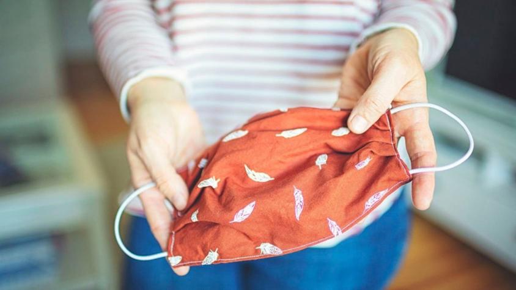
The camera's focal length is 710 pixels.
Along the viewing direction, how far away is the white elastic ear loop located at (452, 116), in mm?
544 millimetres
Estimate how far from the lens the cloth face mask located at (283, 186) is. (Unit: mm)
552 millimetres
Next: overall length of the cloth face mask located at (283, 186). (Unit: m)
0.285 metres
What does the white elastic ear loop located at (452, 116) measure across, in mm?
56 millimetres
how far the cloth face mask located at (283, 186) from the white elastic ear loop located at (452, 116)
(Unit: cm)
13.9 centimetres
